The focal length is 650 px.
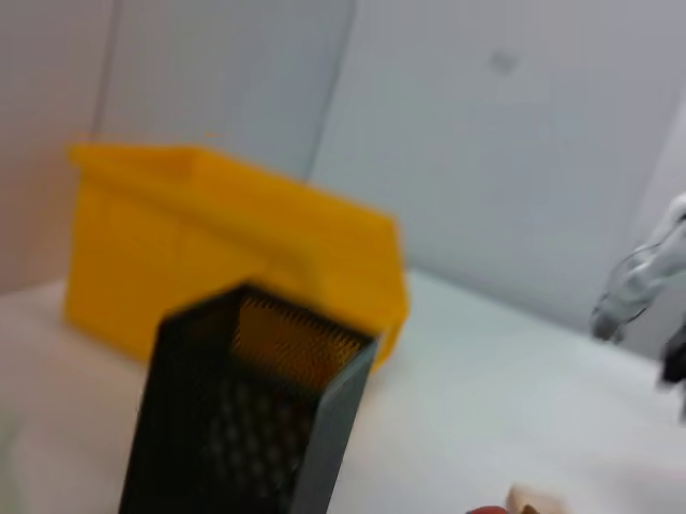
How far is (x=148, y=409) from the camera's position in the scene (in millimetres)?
257

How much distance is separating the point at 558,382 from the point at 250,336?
40.2 centimetres

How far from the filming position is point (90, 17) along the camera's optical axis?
18.08 inches

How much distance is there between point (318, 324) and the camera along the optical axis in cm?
29.3

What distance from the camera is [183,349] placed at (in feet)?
0.807

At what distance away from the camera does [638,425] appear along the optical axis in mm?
570

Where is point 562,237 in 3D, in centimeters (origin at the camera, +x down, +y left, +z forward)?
(-2.8, -27.6, 80.1)

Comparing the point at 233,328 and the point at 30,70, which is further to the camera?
the point at 30,70

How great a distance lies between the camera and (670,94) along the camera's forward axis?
731 millimetres

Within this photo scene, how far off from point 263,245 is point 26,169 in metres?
0.198

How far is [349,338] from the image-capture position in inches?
11.34

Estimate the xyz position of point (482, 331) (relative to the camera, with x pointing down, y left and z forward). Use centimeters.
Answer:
(7.6, -15.6, 69.4)

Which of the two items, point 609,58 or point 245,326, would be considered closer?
point 245,326

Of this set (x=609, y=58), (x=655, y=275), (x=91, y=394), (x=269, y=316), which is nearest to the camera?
(x=269, y=316)

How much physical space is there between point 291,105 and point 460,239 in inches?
10.77

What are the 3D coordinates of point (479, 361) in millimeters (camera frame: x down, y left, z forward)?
(95, -134, 610)

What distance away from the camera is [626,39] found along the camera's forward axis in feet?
2.409

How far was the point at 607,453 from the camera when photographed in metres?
0.505

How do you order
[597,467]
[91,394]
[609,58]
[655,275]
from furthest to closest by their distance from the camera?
1. [655,275]
2. [609,58]
3. [597,467]
4. [91,394]

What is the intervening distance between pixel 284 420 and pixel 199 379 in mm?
36

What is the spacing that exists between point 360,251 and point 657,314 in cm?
238.1

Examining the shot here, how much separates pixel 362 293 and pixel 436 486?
0.154m
